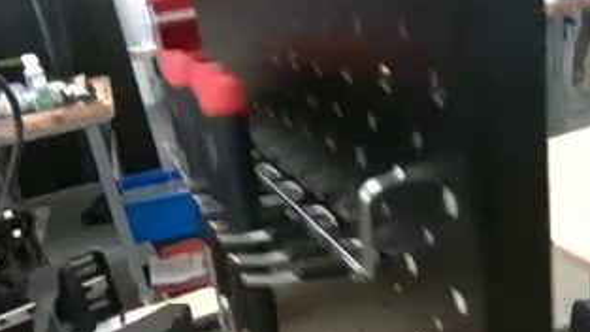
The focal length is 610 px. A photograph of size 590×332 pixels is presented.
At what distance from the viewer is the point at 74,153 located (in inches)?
132.99

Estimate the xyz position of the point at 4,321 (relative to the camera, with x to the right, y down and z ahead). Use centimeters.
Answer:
(-20.0, 10.8, 42.2)

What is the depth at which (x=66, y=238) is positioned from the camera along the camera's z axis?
2.907 metres

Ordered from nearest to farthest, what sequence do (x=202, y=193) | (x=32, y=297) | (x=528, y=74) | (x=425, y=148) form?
(x=528, y=74) → (x=425, y=148) → (x=202, y=193) → (x=32, y=297)

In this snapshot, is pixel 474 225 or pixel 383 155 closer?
pixel 474 225

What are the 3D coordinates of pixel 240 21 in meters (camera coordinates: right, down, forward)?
(-0.020, -0.053, 0.231)

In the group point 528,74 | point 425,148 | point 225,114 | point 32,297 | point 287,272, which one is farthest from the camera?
point 32,297

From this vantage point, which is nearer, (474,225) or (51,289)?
(474,225)

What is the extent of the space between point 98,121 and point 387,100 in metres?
2.400

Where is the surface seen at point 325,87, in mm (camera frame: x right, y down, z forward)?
(8, -21, 167)

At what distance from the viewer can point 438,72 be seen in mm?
117

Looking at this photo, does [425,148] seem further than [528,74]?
Yes

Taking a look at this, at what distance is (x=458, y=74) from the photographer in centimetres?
11.1

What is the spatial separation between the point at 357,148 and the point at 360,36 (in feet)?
0.098

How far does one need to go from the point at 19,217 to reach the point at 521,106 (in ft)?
1.481

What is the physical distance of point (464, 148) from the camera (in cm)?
11.5

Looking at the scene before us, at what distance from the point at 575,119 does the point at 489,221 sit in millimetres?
3700

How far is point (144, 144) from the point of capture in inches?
165.81

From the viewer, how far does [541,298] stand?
0.400ft

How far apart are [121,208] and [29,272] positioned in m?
2.165

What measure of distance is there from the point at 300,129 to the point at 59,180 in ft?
11.392

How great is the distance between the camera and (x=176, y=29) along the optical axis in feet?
11.992

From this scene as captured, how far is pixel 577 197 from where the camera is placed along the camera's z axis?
126.9 cm
